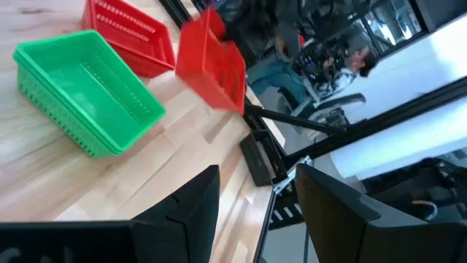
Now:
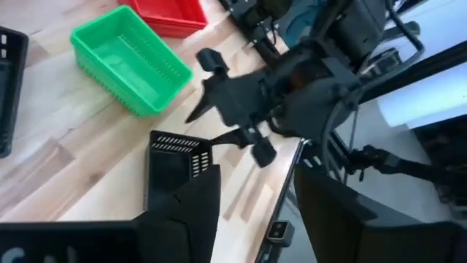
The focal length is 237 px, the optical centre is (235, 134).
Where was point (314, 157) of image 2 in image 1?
[284, 208]
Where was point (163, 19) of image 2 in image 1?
[133, 51]
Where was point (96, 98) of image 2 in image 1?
[39, 131]
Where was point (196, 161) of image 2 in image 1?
hidden
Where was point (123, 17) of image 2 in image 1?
[89, 43]
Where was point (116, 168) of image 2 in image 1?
hidden
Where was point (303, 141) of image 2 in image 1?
[276, 191]
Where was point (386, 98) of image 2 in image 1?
[338, 152]
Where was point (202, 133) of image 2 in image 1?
[170, 179]
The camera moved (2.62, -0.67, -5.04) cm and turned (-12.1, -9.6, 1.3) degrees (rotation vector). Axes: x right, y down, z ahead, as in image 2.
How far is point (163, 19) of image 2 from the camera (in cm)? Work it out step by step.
Match in image 1: (133, 51)
Lens distortion: small
With the camera's turn undone = (133, 51) rotated by (12.1, 9.6, -1.3) degrees = (167, -1)
Parallax in y = -1 - 19 = -20 px
Pixels from centre = -1 - 134 = -135 px
Depth = (focal length * move down - pixels from centre * move ahead) / parallax = (237 * (-0.67) - (-135) * (-5.04)) / (-20) = (-158.79 - 680.4) / (-20) = -839.19 / (-20) = 42.0 cm
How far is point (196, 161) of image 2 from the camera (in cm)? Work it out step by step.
Match in image 1: hidden, so can't triangulate
Estimated depth ~ 43.4 cm
